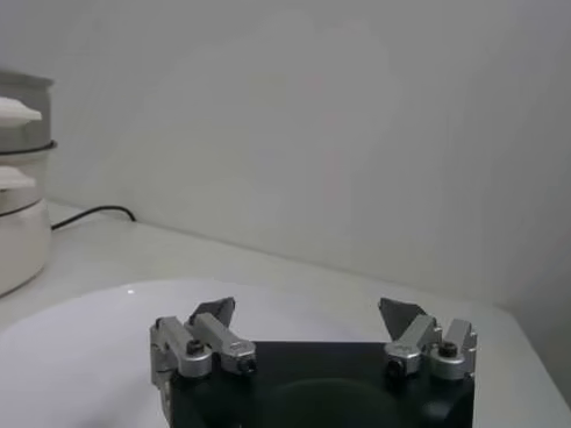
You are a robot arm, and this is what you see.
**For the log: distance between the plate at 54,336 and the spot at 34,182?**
13.9 centimeters

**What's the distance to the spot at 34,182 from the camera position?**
34.7 centimeters

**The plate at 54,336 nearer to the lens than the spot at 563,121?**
yes

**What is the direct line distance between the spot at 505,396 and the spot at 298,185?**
36.3 centimeters

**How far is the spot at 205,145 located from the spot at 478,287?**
45.7 centimeters

